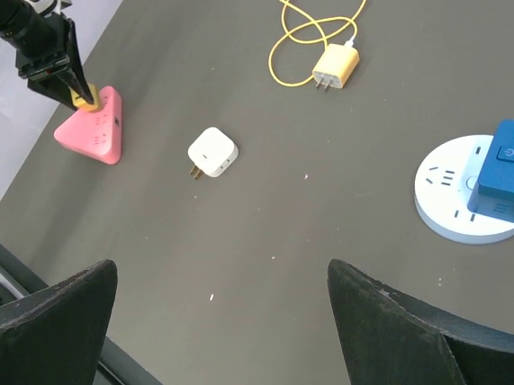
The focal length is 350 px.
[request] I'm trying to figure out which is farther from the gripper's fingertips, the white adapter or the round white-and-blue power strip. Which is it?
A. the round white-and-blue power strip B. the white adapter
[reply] B. the white adapter
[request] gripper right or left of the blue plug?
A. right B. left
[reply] B. left
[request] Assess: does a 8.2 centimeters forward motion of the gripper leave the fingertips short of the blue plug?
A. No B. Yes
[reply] B. Yes
